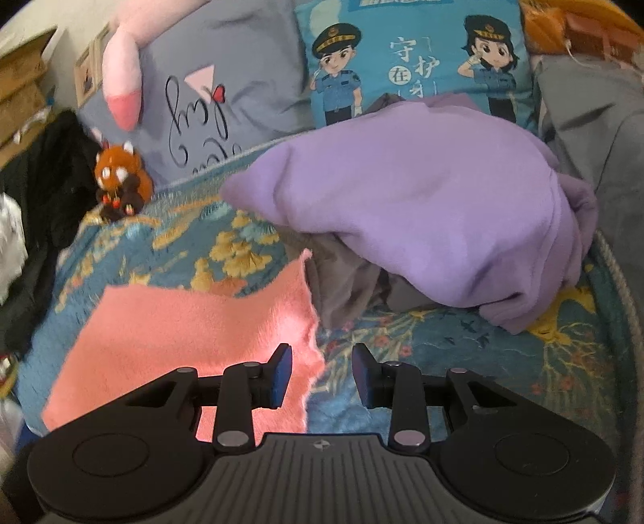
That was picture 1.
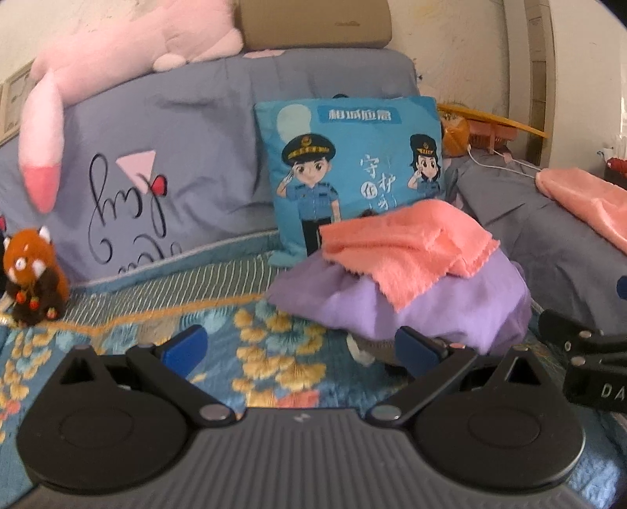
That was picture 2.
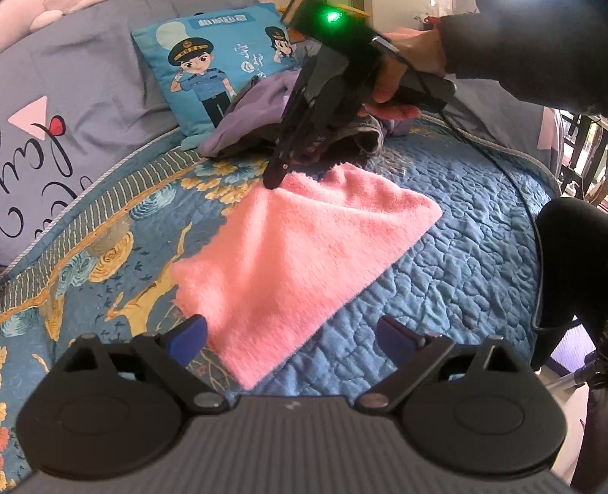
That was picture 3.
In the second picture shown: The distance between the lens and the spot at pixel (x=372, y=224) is 0.41 m.
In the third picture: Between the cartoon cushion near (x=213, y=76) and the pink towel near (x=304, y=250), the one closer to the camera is the pink towel.
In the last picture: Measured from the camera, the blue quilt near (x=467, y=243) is 0.28 m away.
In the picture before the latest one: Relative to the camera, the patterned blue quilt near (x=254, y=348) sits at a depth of 0.40 m.
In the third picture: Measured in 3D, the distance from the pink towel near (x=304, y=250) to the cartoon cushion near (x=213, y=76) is 0.47 m.
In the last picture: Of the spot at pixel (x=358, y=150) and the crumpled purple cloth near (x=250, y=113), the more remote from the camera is the spot at pixel (x=358, y=150).
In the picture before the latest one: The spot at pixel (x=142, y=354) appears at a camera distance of 0.08 m.
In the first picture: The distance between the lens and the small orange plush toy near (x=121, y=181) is 0.66 m.
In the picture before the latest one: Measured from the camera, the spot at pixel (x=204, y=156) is 0.58 m away.
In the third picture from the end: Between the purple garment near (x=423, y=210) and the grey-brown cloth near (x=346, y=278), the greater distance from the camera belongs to the grey-brown cloth.
